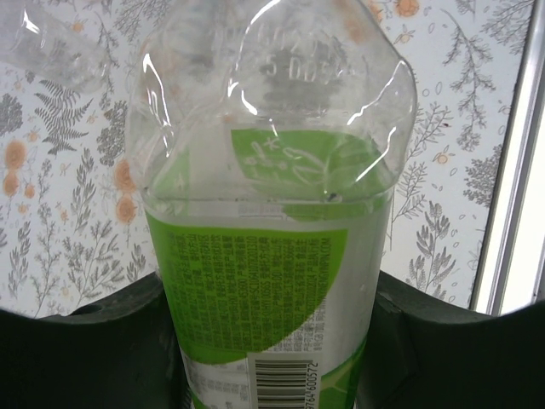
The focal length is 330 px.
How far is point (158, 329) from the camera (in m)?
0.081
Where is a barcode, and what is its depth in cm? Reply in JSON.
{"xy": [284, 383], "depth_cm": 7.9}
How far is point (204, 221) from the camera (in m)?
0.063
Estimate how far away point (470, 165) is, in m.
0.290
